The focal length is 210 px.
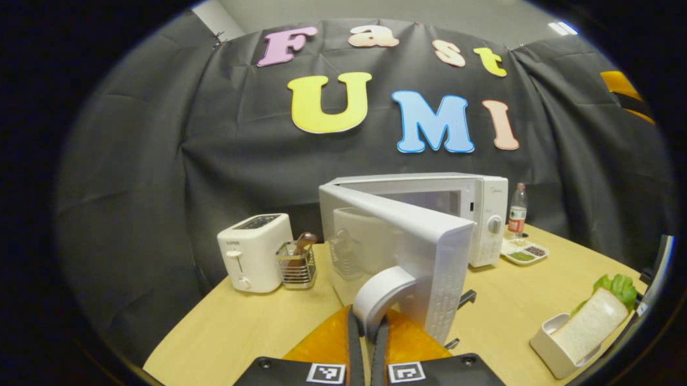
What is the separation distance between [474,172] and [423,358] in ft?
3.158

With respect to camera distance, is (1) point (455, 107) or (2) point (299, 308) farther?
(1) point (455, 107)

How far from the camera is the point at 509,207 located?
2.573 feet

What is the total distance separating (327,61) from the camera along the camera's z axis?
0.802 m

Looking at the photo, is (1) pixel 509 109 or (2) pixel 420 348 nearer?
(2) pixel 420 348

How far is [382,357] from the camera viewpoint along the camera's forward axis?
0.210 ft

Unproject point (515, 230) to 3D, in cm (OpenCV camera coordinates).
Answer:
(64.5, 14.4, 57.8)

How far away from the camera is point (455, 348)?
204 mm

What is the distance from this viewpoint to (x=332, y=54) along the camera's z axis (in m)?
0.805

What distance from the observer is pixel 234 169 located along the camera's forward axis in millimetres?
767

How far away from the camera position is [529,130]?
80.3 cm

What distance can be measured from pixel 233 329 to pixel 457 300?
435 millimetres

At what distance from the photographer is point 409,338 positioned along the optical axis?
0.080m

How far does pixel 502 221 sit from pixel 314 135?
721 millimetres

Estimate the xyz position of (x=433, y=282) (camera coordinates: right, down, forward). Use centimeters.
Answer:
(4.7, 5.4, 9.3)

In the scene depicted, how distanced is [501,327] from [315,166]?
2.628 ft

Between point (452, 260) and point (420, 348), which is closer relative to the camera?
point (420, 348)

